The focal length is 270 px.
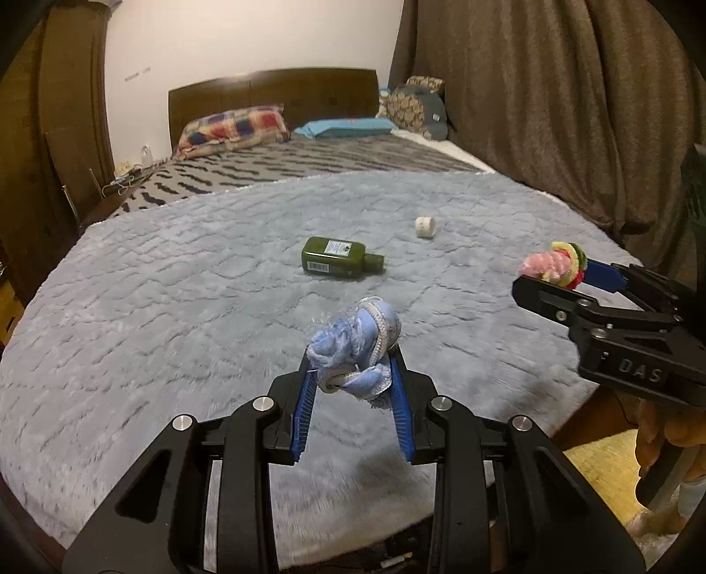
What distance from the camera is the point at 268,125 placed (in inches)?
49.51

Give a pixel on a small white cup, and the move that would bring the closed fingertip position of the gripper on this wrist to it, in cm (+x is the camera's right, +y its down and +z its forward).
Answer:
(425, 226), offset (11.4, -12.8, 29.2)

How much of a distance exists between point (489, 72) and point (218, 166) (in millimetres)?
1334

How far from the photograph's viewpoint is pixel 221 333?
27.1cm

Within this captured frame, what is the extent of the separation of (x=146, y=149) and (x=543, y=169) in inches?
92.07

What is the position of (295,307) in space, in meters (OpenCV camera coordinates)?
(-0.068, 0.026, 0.310)

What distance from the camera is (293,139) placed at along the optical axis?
53.06 inches

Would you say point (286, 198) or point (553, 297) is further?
point (286, 198)

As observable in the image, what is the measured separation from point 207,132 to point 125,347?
55.34 inches

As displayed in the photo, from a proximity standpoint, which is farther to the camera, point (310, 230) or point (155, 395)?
point (310, 230)

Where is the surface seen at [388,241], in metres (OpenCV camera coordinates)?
(0.054, -0.068, 0.428)

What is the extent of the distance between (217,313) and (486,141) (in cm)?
133.6

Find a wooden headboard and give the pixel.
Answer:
(274, 95)

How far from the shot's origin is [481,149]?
1.124 meters

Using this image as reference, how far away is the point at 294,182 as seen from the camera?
26.73 inches

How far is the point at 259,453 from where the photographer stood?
0.054m

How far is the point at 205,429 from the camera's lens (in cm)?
6.3

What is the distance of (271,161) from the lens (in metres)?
0.958

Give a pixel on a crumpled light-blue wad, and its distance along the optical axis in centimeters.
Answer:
(355, 342), 9.6 centimeters

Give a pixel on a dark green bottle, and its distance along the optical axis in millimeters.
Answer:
[340,258], 343 millimeters

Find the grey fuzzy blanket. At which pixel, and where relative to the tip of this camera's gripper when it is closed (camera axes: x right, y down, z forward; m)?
(177, 309), offset (-0.226, -0.003, 0.164)

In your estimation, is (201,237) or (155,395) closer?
(155,395)
